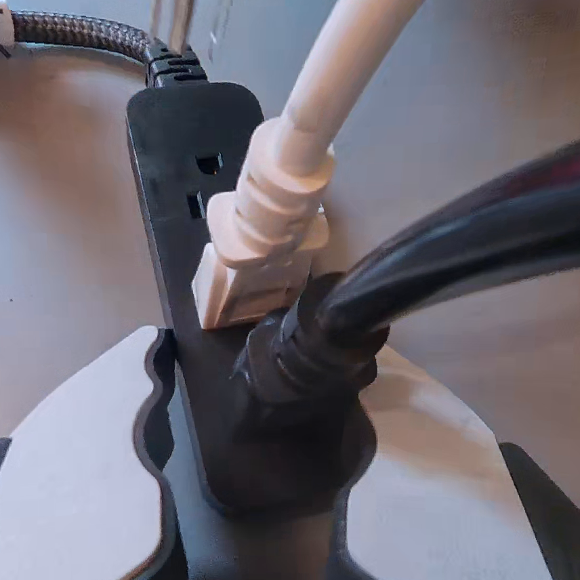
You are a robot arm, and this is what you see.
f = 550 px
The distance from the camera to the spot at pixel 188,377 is 5 inches.
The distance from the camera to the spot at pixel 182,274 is 5 inches.
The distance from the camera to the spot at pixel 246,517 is 5 inches.
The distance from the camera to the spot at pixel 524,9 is 10 inches.
